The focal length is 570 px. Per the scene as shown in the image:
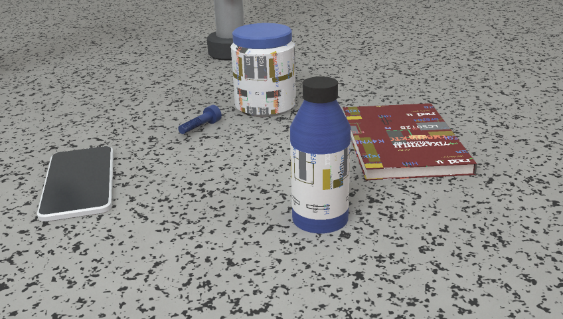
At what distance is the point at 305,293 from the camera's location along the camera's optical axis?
0.451 m

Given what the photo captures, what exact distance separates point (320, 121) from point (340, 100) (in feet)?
1.126

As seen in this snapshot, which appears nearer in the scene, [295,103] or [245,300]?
[245,300]

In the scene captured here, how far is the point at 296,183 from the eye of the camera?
0.512 metres

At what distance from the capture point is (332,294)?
449mm

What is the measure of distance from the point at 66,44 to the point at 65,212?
0.666m

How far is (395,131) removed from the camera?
2.233ft

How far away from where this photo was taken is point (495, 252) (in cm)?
49.1

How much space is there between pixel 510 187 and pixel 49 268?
447 millimetres

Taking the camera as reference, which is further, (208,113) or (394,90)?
(394,90)

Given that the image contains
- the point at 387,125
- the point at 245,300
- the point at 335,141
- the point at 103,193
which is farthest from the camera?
the point at 387,125

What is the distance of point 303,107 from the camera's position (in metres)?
0.488

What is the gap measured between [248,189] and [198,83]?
0.347 metres

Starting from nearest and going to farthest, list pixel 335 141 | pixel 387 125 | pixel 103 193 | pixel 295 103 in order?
pixel 335 141 → pixel 103 193 → pixel 387 125 → pixel 295 103

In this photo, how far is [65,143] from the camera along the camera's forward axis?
0.714 m

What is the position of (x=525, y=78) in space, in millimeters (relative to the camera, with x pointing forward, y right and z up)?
(870, 369, 122)

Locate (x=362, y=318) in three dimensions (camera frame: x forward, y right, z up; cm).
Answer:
(42.5, 6.0, -11.7)

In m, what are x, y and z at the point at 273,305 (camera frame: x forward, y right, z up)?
(0.440, -0.006, -0.112)

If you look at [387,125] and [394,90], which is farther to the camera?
[394,90]

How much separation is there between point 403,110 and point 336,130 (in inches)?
11.00

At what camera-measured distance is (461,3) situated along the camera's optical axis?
133.1cm

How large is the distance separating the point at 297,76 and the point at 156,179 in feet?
1.186

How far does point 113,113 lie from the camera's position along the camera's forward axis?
794 mm
